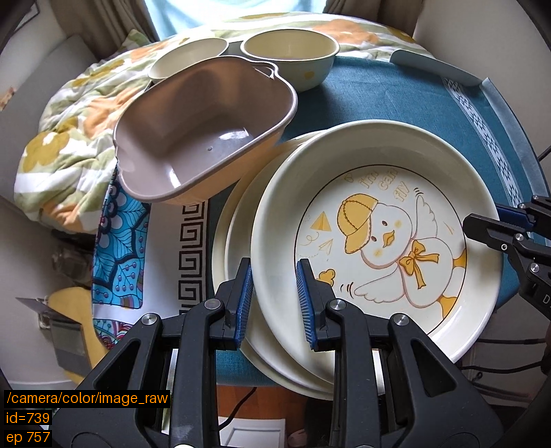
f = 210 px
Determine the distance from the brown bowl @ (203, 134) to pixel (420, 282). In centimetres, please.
24.1 centimetres
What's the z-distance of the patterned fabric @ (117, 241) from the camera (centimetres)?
16.9 centimetres
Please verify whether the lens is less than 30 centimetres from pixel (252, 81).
Yes
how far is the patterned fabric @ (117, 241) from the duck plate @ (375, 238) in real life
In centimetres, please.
23.3 centimetres
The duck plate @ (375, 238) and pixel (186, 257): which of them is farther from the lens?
Pixel (186, 257)
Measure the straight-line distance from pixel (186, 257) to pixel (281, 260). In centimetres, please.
8.5 centimetres
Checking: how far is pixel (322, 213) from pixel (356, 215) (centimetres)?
2.5 centimetres
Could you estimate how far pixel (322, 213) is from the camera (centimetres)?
14.5 centimetres
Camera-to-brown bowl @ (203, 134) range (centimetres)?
20.8 centimetres
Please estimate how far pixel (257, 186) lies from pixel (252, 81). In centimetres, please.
11.0 centimetres
